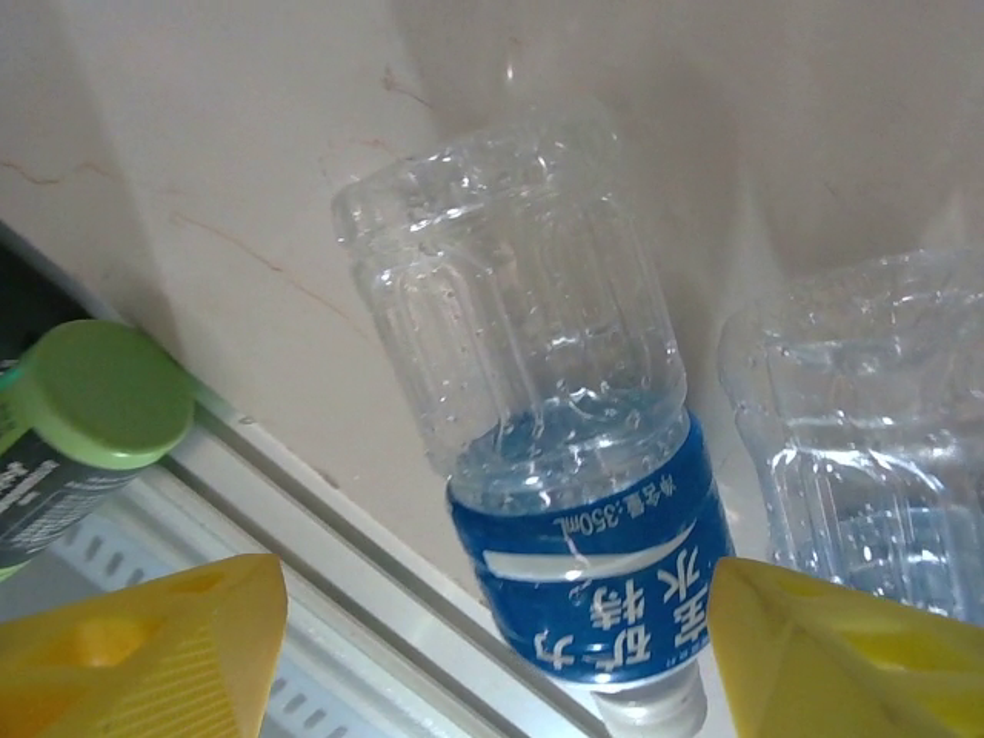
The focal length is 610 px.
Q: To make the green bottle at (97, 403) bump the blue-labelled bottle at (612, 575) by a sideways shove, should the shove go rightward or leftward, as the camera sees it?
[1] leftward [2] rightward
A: 2
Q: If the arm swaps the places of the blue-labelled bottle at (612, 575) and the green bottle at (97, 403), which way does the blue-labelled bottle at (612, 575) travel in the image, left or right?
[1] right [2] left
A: 2
